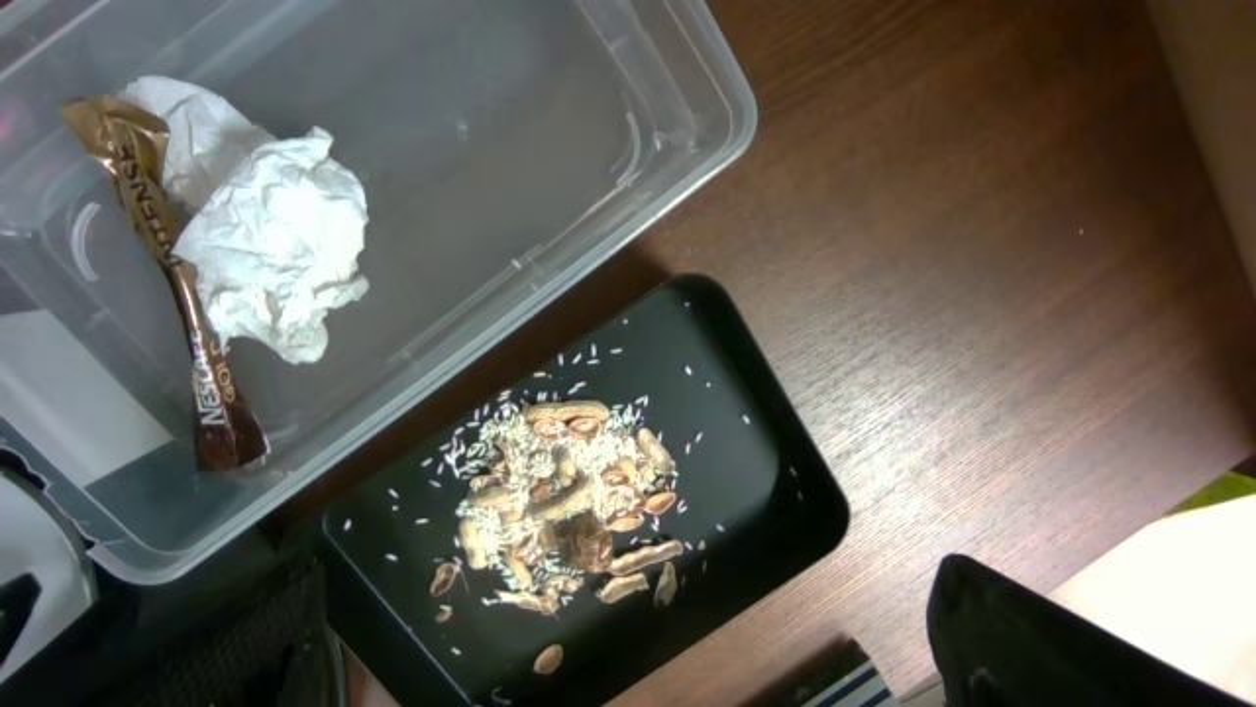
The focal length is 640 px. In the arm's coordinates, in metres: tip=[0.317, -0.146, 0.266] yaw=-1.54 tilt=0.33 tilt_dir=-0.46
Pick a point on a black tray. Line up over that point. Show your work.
Black tray: at (756, 489)
Going straight down, the gripper lands at: (549, 344)
Error right in the picture ~ 0.127 m
Error up in the picture ~ -0.094 m
Picture right, in the arm's axes = (cos(yaw), sin(yaw)) = (cos(-1.54), sin(-1.54)) = (0.031, -1.000)
Picture up, in the arm's axes = (-sin(yaw), cos(yaw)) = (1.000, 0.031)
Move = error right * picture right + error up * picture up = 0.127 * (0.031, -1.000) + (-0.094) * (1.000, 0.031) = (-0.090, -0.130) m
Target = tip + move = (0.317, -0.146) + (-0.090, -0.130) = (0.227, -0.276) m
Length of the move = sqrt((-0.090)**2 + (-0.130)**2) = 0.158 m
Lined up already (within 0.02 m)? 0.158 >= 0.02, so no
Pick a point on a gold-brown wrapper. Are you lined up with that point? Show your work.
Gold-brown wrapper: at (124, 134)
Going straight down, the gripper lands at: (549, 344)
Error right in the picture ~ -0.182 m
Error up in the picture ~ 0.100 m
Picture right, in the arm's axes = (cos(yaw), sin(yaw)) = (cos(-1.54), sin(-1.54)) = (0.031, -1.000)
Picture up, in the arm's axes = (-sin(yaw), cos(yaw)) = (1.000, 0.031)
Move = error right * picture right + error up * picture up = -0.182 * (0.031, -1.000) + 0.100 * (1.000, 0.031) = (0.094, 0.185) m
Target = tip + move = (0.317, -0.146) + (0.094, 0.185) = (0.411, 0.039) m
Length of the move = sqrt(0.094**2 + 0.185**2) = 0.208 m
Lined up (within 0.02 m)? 0.208 >= 0.02, so no
